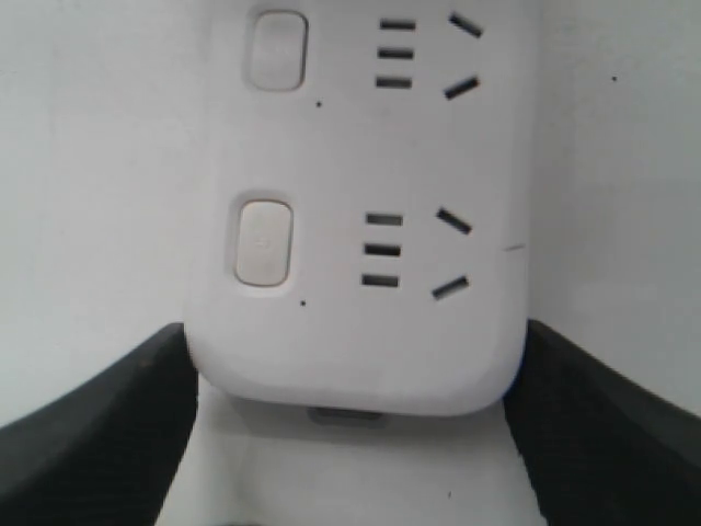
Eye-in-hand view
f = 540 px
Camera distance of the point at (599, 45), in cm? A rough figure will do.
Answer: 14 cm
Camera distance of the point at (31, 502), in cm? A rough figure will do.
Answer: 6 cm
Camera distance of the point at (347, 347), in cm? A rough figure will do.
Answer: 11 cm
Camera distance of the point at (447, 432), in cm? A rough figure will do.
Answer: 13 cm
